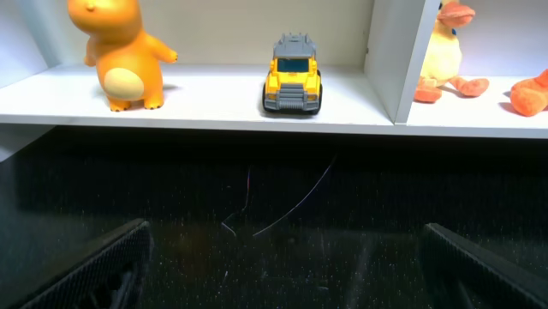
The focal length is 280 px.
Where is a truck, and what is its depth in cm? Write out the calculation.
Location: (292, 76)
Endpoints: (291, 112), (296, 34)
Span in pixels = √((296 - 291)² + (112 - 34)²) = 78 px
True span ≈ 8.2 cm
Depth = focal length · true span / span in pixels = 280 · 8.2 / 78 = 29.4 cm
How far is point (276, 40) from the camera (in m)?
0.447
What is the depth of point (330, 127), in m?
0.300
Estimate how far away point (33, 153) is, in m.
0.422
